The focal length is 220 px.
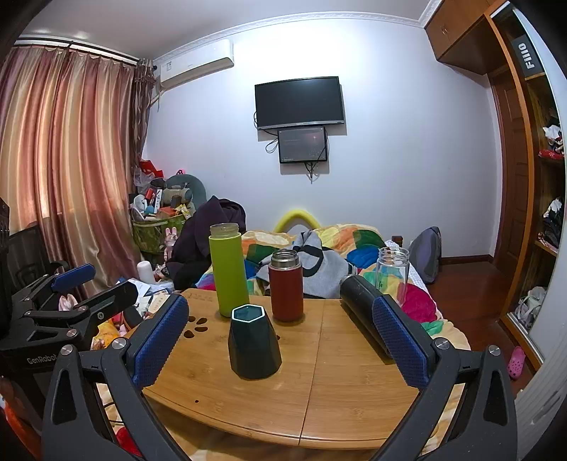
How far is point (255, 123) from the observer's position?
1.783m

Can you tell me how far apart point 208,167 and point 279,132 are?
2.516 ft

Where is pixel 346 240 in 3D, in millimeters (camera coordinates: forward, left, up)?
(1024, -326, -25)

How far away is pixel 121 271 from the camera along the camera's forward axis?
62.75 inches

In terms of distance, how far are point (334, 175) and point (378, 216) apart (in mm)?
523

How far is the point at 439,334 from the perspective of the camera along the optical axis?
0.393 metres

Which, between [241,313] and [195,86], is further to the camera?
[195,86]

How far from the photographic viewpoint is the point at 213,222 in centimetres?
112.6

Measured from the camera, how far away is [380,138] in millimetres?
1585

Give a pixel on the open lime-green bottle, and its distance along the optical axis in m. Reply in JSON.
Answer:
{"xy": [228, 270], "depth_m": 0.395}

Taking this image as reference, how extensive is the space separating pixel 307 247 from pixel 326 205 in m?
1.190

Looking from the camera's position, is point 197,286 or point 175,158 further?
point 175,158

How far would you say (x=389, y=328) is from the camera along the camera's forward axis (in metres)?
0.087

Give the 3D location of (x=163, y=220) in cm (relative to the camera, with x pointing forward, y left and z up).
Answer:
(170.8, 99.3, 13.5)

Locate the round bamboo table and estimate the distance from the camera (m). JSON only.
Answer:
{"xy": [340, 385], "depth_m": 0.230}

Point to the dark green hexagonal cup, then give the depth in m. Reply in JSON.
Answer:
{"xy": [253, 346], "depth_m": 0.247}

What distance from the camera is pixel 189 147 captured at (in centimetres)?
197.3

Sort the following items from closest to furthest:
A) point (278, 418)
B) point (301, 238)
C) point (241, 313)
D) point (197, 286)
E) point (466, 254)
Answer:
point (278, 418) → point (241, 313) → point (197, 286) → point (301, 238) → point (466, 254)

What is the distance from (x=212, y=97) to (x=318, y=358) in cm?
226.6

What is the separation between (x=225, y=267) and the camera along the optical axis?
393 mm
